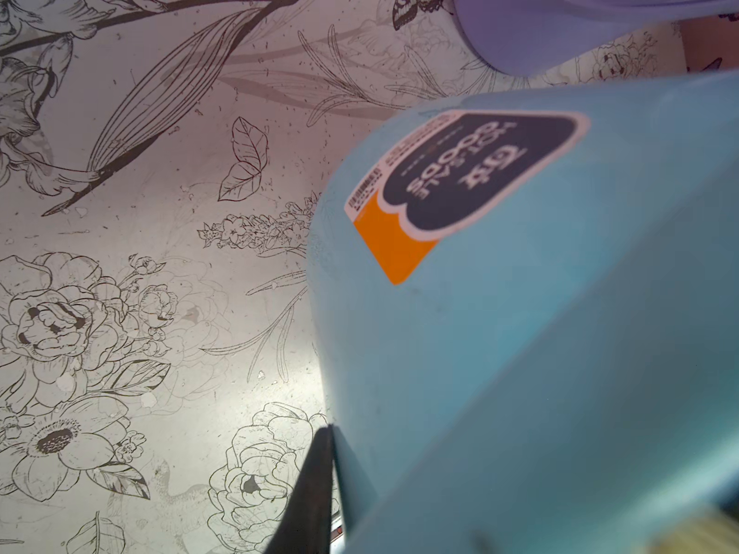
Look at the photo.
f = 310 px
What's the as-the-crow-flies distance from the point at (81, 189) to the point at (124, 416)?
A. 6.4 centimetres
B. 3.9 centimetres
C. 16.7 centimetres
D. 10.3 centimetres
C
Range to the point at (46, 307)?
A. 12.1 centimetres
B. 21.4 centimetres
B
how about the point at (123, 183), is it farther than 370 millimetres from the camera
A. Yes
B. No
B
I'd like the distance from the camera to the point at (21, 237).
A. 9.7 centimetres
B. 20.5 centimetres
B
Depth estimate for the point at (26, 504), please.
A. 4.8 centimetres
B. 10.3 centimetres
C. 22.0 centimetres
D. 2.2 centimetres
C
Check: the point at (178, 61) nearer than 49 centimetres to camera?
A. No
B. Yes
B
